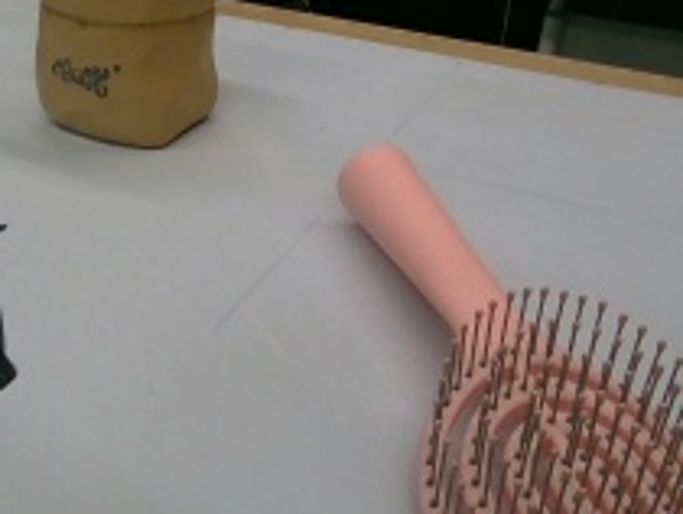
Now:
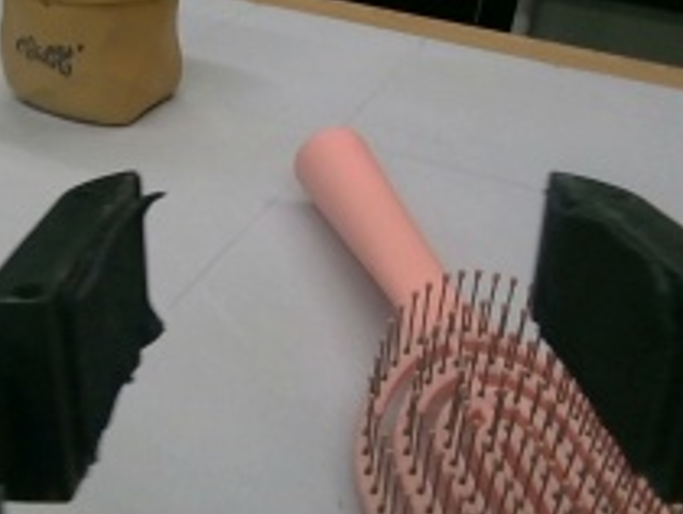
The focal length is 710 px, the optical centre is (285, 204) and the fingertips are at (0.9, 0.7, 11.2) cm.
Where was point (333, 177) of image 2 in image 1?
[378, 196]
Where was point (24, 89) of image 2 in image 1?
[59, 112]
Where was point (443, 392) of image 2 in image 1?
[511, 418]
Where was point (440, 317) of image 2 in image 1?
[505, 338]
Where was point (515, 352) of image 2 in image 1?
[586, 376]
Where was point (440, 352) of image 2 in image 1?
[506, 376]
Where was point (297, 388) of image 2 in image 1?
[351, 415]
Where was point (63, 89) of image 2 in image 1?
[98, 111]
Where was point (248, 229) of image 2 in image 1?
[291, 250]
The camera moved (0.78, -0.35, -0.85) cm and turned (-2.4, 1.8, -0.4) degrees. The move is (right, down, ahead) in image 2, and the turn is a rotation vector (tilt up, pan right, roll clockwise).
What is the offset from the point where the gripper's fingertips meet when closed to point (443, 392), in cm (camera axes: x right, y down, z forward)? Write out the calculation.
In image 1: (511, 418)
Lens distortion: small
With the camera's turn undone = (511, 418) rotated by (2.4, -1.8, 0.4) degrees = (483, 386)
Parallax in x = 483 - 443 = 40 px
Pixels from centre = 483 - 285 = 198 px
Depth = (focal length × move right - pixels from centre × move ahead) / parallax = (710 × 0.78 - 198 × (-0.85)) / 40 = (553.8 - (-168.3)) / 40 = 722.1 / 40 = 18.1 cm
Right of the camera = (x - centre x) × depth / focal length = (443 - 285) × 18.1 / 710 = 4.0 cm
Down from the camera = (y - centre y) × depth / focal length = (392 - 204) × 18.1 / 710 = 4.8 cm
From the fingertips = (right, down, depth) - fingertips = (4.0, 4.8, 18.1) - (0.9, 0.7, 11.2) = (3.1, 4.1, 6.9) cm
If I closed now, would that point be between the fingertips? no
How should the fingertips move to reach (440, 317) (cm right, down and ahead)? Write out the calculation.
In image 1: (505, 338)
Lens distortion: small
With the camera's turn undone = (505, 338) rotated by (2.4, -1.8, 0.4) degrees = (479, 308)
Parallax in x = 479 - 440 = 39 px
Pixels from centre = 479 - 285 = 194 px
Depth = (focal length × move right - pixels from centre × move ahead) / parallax = (710 × 0.78 - 194 × (-0.85)) / 39 = (553.8 - (-164.9)) / 39 = 718.7 / 39 = 18.4 cm
Right of the camera = (x - centre x) × depth / focal length = (440 - 285) × 18.4 / 710 = 4.0 cm
Down from the camera = (y - centre y) × depth / focal length = (317 - 204) × 18.4 / 710 = 2.9 cm
From the fingertips = (right, down, depth) - fingertips = (4.0, 2.9, 18.4) - (0.9, 0.7, 11.2) = (3.1, 2.2, 7.2) cm
If I closed now, would that point be between the fingertips? no
